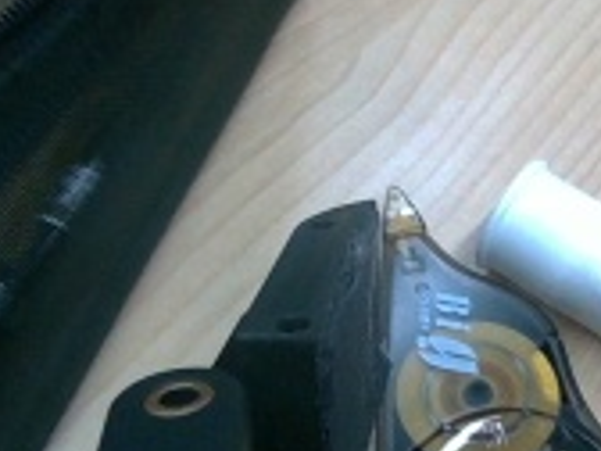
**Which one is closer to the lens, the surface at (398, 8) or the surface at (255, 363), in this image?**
surface at (255, 363)

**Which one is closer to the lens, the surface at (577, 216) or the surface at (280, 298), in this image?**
surface at (280, 298)

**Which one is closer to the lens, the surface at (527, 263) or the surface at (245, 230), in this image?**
surface at (527, 263)

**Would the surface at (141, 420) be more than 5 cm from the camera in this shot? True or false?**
true

